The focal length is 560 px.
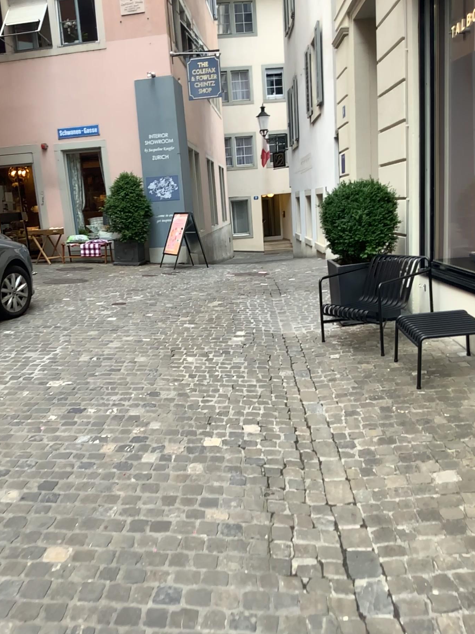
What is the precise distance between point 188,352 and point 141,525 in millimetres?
2529

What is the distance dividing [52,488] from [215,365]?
2013 millimetres

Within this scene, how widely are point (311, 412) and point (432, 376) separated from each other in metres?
1.05

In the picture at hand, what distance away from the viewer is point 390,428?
11.0 ft

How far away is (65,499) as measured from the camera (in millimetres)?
2682

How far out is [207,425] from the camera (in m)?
3.50

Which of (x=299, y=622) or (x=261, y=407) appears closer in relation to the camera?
(x=299, y=622)

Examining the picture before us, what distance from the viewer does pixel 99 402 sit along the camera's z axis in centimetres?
385

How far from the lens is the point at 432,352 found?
15.0 ft

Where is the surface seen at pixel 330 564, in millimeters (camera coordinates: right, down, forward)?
(373, 998, 2247)

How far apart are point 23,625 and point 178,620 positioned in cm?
53

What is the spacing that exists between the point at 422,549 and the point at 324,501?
0.52 meters

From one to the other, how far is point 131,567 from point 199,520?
411 millimetres

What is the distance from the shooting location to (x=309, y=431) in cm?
342

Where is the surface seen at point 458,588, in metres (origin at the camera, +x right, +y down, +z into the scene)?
(0.81, 1.00, 2.06)

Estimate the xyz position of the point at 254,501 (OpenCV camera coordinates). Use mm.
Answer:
(81, 890, 2682)

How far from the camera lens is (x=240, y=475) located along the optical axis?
2.92m

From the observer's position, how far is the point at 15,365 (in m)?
4.60

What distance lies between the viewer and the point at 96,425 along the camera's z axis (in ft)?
11.4
